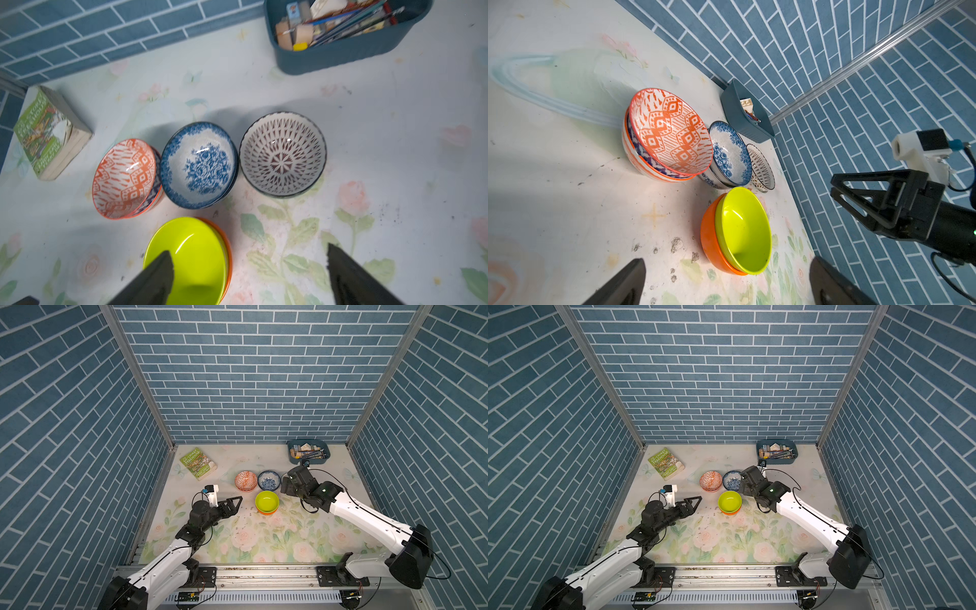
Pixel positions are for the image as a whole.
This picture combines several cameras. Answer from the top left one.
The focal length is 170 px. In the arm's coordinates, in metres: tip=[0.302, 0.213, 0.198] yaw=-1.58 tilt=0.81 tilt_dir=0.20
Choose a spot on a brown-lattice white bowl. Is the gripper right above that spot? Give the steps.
Brown-lattice white bowl: pixel (282, 154)
Going straight down, the gripper lands at: (273, 232)
Error right in the picture ≈ 0.021 m
Error up in the picture ≈ 0.111 m
Picture right, in the arm's axes = (cos(yaw), sin(yaw)) = (cos(-1.58), sin(-1.58)) = (-0.009, -1.000)
Picture up, in the arm's axes = (-sin(yaw), cos(yaw)) = (1.000, -0.009)
Move = error right × picture right + error up × picture up = 0.021 × (-0.009, -1.000) + 0.111 × (1.000, -0.009) = (0.111, -0.022) m
Target = tip + move = (0.302, 0.213) + (0.111, -0.022) = (0.413, 0.191) m
Length of the move = √(0.111² + (-0.022)²) = 0.113 m
Lined up (within 0.02 m)? 0.113 ≥ 0.02, so no
